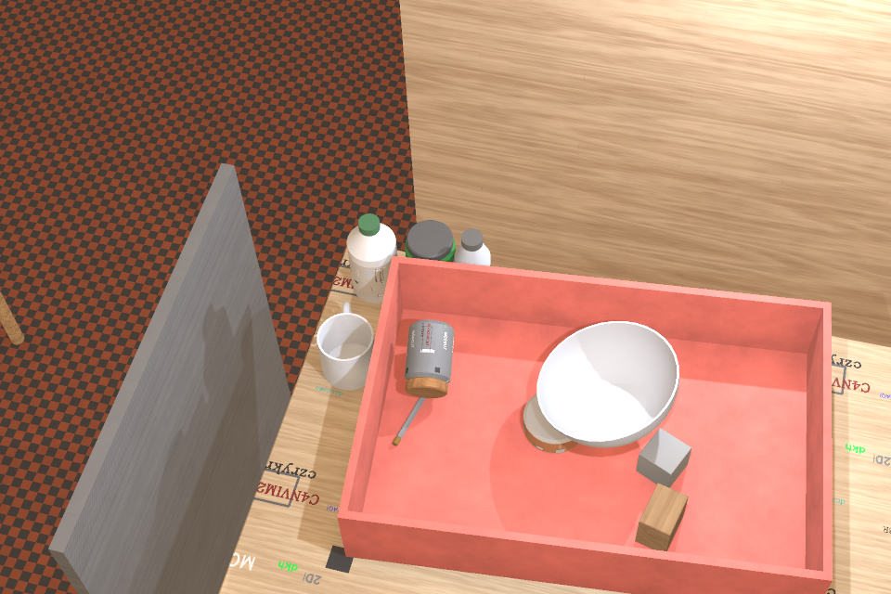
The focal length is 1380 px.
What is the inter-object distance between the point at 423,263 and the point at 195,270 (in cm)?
32.5

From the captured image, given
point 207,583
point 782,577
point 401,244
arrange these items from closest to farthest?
point 782,577 < point 207,583 < point 401,244

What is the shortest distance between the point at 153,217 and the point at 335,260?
17.26 inches

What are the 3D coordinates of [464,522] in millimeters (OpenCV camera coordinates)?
(25, 297, 1824)

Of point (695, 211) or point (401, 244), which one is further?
point (401, 244)

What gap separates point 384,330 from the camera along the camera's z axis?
6.093 ft

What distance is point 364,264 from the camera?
194.7 cm

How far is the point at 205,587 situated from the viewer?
2299mm

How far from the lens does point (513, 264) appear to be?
2.658 metres

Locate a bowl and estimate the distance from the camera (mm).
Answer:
(609, 383), 1885 mm

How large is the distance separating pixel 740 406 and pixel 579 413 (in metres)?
0.230

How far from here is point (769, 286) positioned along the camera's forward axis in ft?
8.217

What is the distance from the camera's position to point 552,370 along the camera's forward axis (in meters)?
1.870

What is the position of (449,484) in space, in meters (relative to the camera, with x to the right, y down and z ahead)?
(0.006, 0.252, 1.855)

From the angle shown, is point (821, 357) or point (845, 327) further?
point (845, 327)

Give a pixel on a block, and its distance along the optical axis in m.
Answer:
(664, 458), 1.812 m

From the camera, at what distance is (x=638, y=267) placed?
256.1 centimetres

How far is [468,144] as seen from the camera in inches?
94.23

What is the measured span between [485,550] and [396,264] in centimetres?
42.7
